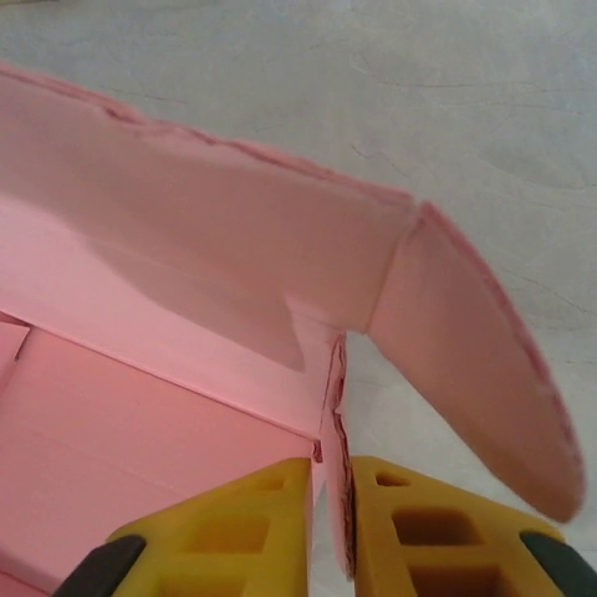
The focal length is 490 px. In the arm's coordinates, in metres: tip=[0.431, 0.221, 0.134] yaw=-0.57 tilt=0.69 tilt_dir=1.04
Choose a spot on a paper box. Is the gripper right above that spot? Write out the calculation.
Paper box: pixel (154, 449)
Spot straight below the gripper: (337, 445)
Gap right in the image ≈ -0.078 m
Gap up in the image ≈ -0.001 m
Image right, in the arm's axes = (cos(yaw), sin(yaw)) = (cos(-0.57), sin(-0.57)) = (0.842, -0.540)
Image up, in the arm's axes = (-sin(yaw), cos(yaw)) = (0.540, 0.842)
Move = gap right × image right + gap up × image up = -0.078 × (0.842, -0.540) + (-0.001) × (0.540, 0.842) = (-0.066, 0.041) m
Goal = tip + move = (0.431, 0.221) + (-0.066, 0.041) = (0.365, 0.262) m
Length of the move = √((-0.066)² + 0.041²) = 0.078 m
Lined up (within 0.02 m)? 0.078 ≥ 0.02, so no
